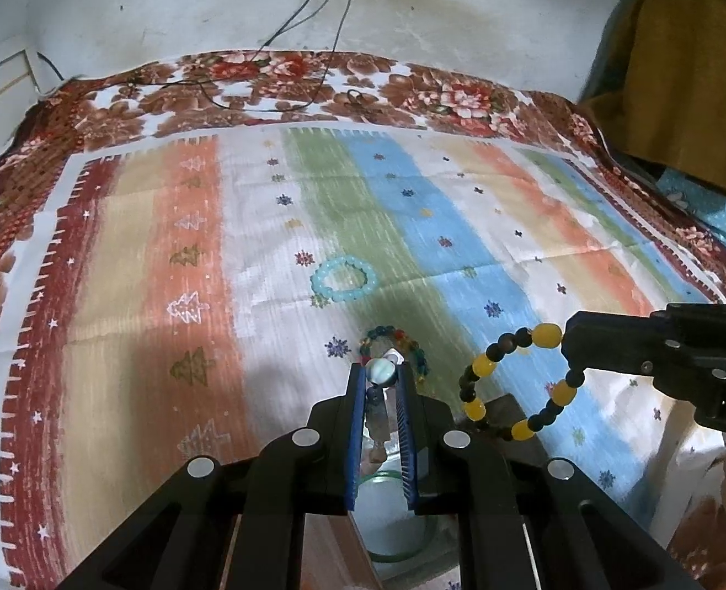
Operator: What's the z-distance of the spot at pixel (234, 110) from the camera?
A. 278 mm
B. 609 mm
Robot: B.
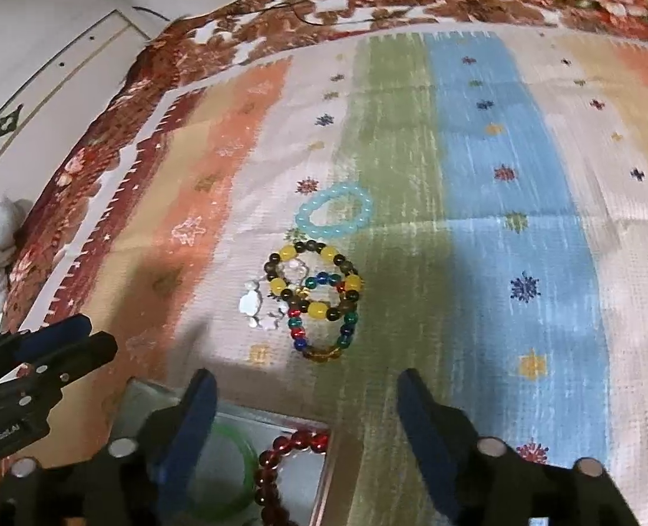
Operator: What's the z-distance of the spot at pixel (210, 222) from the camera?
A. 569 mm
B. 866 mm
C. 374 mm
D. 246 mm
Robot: C.
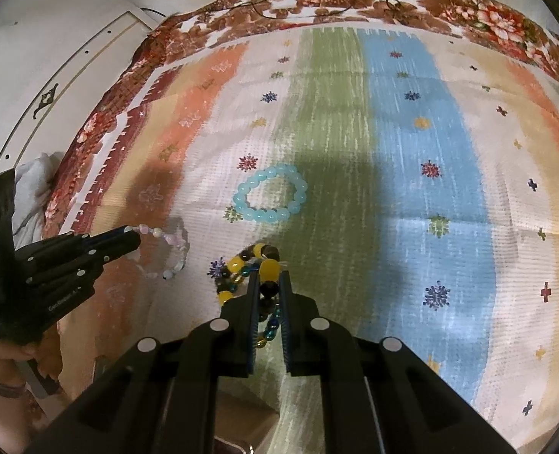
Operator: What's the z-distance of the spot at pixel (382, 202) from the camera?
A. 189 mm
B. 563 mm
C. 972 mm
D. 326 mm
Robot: A.
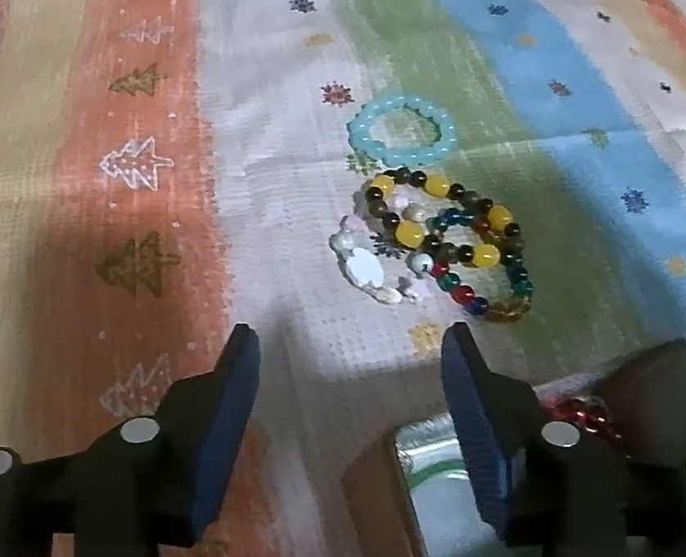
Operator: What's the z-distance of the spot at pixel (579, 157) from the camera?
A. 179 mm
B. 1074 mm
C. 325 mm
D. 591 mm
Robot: C.
